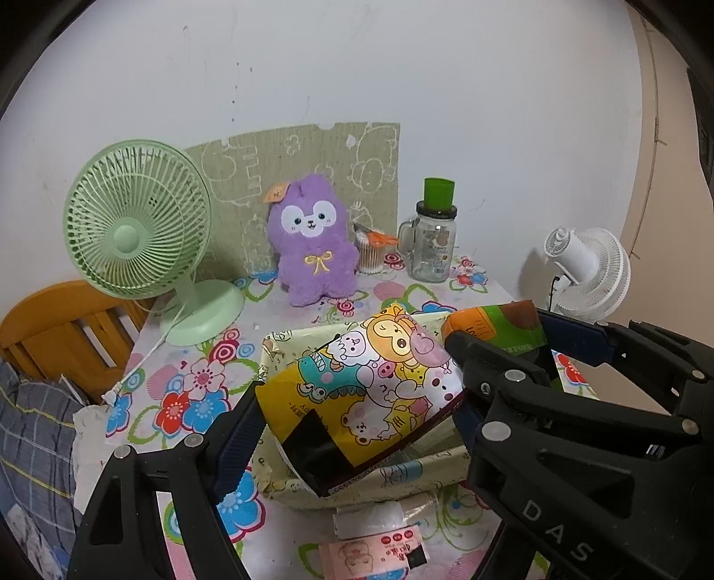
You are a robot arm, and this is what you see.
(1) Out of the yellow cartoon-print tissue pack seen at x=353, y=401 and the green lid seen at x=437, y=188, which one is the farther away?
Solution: the green lid
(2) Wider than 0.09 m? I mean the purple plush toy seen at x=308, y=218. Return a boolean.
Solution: true
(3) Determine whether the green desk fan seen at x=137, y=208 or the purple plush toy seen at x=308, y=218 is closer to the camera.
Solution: the green desk fan
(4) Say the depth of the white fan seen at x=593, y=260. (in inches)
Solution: ~20.7 in
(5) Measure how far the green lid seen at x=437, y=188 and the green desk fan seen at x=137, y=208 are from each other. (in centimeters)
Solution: ~42.6 cm
